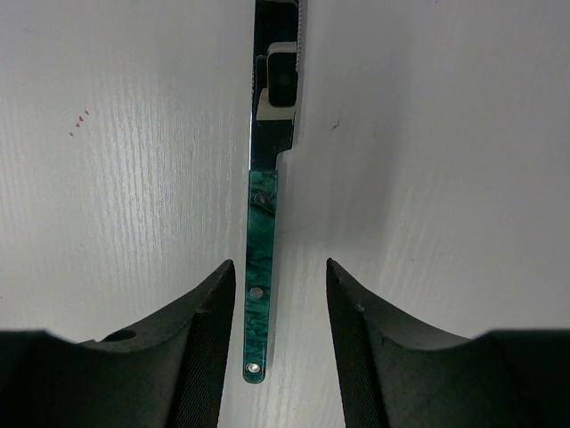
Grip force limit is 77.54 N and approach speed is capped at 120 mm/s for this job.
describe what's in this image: A long, thin tool with a dark green riveted handle and a shiny metal upper part lies on a plain pale surface, with two black gripper fingers in the foreground.
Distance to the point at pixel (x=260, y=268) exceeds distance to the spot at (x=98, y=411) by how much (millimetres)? approx. 115 millimeters
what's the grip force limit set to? The grip force limit is 77.54 N.
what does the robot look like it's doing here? It looks like the open gripper is lined up to pick up the long thin tool.
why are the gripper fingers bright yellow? They aren't, they're black.
